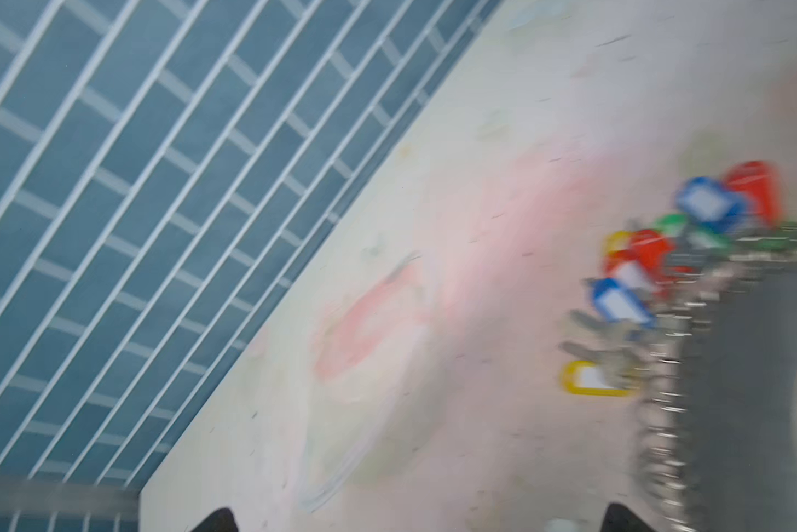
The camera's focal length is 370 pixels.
| the red tag at 749,178 sideways distance from gripper | right 20.4 cm |
| the red tag at 749,178 distance to camera | 22.2 cm |
| Image up/down needed from the gripper axis for the red tag at 749,178 | up |
